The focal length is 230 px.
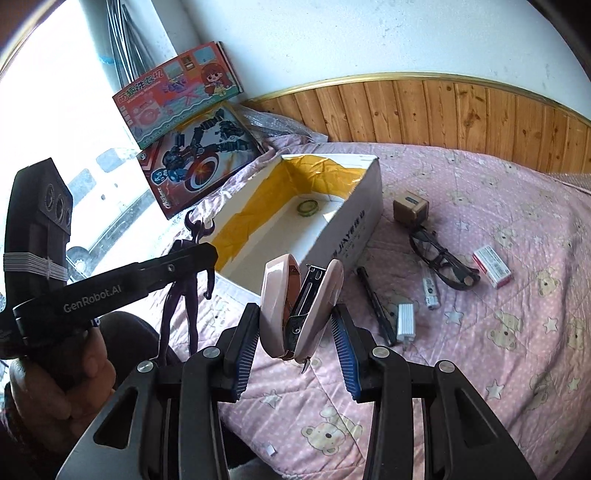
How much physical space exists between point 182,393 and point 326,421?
0.778ft

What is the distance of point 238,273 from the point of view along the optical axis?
0.430m

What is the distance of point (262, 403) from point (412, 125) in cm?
76.0

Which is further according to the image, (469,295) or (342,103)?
(342,103)

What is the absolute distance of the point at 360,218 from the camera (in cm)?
33.1

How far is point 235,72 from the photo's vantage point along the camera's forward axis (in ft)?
2.342

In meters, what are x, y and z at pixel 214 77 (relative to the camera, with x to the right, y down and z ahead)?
(-0.336, -0.704, 0.681)

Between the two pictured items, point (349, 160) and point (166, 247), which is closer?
point (349, 160)

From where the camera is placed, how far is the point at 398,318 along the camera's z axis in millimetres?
257

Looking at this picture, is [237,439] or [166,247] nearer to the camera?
[237,439]

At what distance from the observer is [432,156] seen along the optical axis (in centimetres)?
51.2

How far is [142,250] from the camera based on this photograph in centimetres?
67.1

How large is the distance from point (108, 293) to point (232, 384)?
0.387 feet

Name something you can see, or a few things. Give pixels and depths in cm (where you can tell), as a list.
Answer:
- box (355, 218): 31.5 cm
- red-white packet (492, 267)
- silver charger (406, 317): 25.0 cm
- pink stapler (275, 295): 11.0 cm
- brown cube (410, 210): 35.0 cm
- pen (372, 302): 29.9 cm

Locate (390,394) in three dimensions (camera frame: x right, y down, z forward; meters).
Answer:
(0.029, 0.044, 0.054)

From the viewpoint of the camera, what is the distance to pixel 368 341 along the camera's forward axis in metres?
0.085

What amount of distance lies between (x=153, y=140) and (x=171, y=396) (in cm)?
93.5

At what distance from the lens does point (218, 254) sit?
1.365ft
